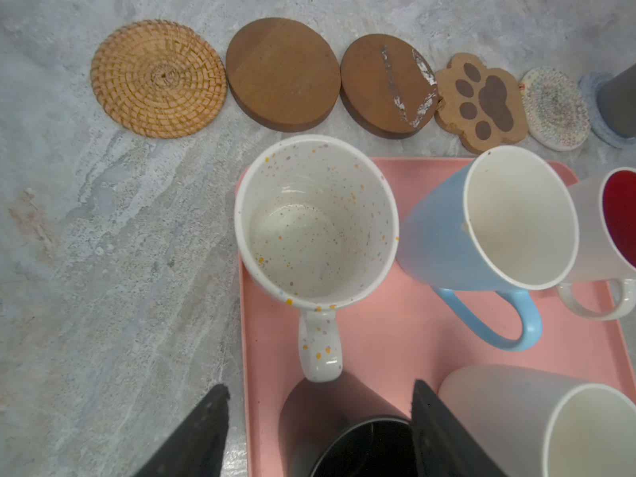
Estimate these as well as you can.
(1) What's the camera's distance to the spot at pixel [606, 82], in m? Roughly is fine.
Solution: 0.36 m
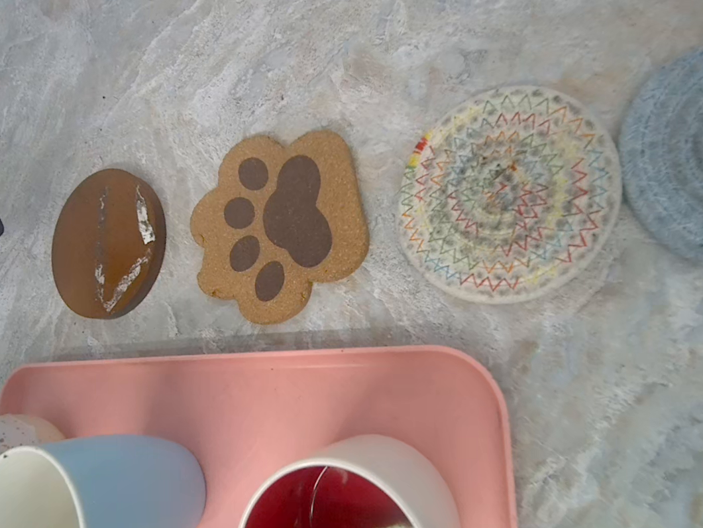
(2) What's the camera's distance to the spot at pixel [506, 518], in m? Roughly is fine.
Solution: 0.22 m
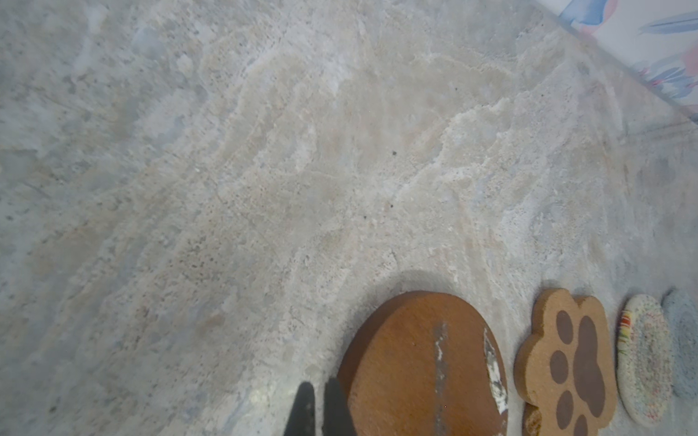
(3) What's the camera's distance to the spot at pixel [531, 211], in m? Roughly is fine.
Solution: 0.23 m
